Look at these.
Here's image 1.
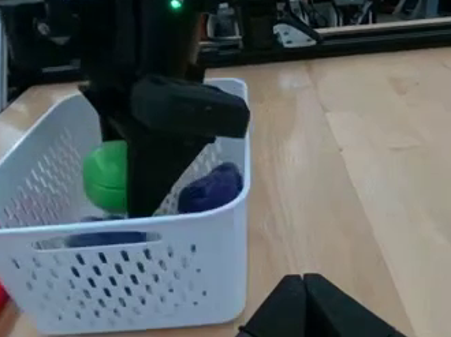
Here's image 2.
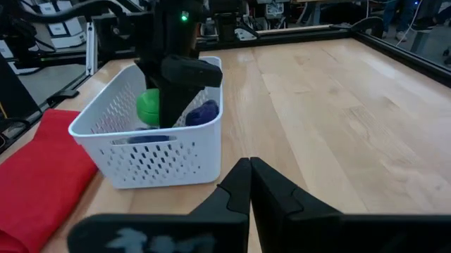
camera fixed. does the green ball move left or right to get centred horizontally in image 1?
Right

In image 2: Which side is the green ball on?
Left

